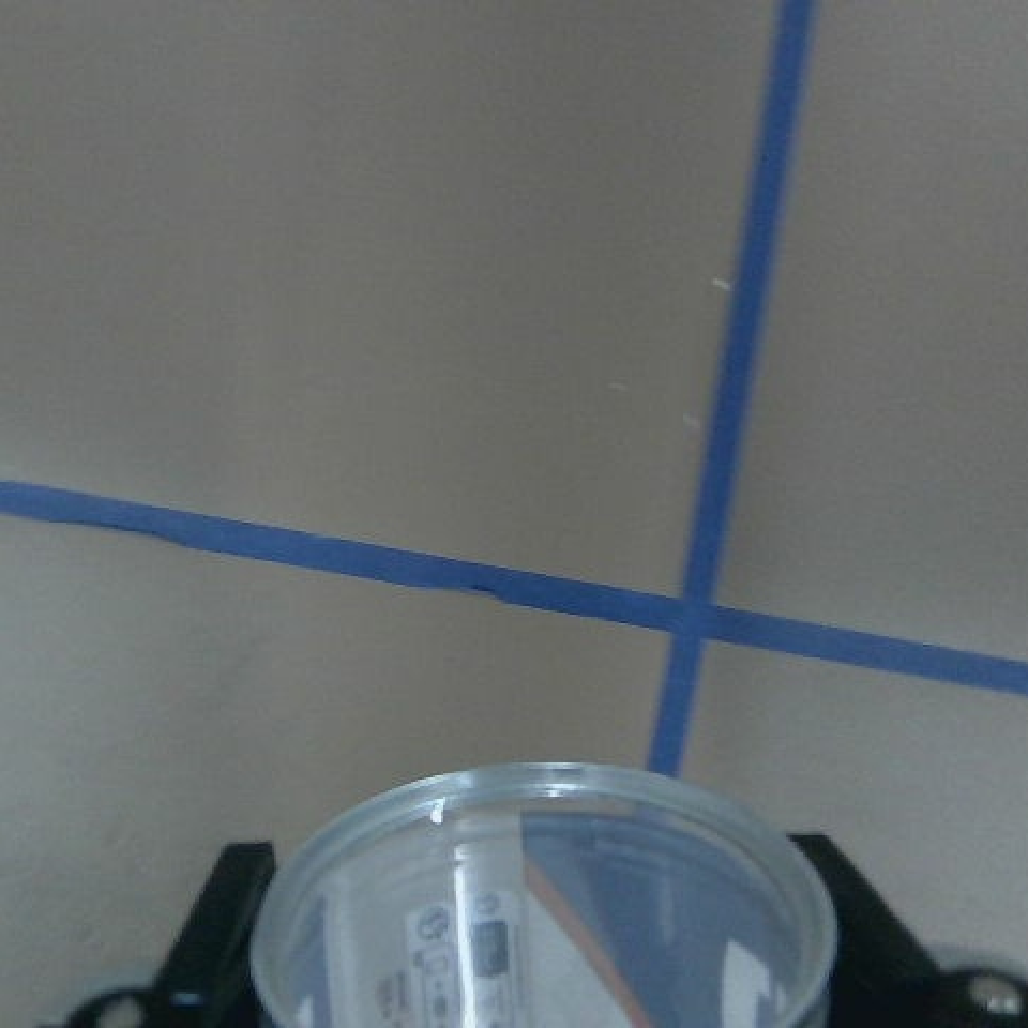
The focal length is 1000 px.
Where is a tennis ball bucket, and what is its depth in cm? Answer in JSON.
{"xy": [512, 894], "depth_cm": 15.5}
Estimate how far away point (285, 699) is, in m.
0.283
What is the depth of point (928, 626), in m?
0.285
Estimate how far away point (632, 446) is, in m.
0.277
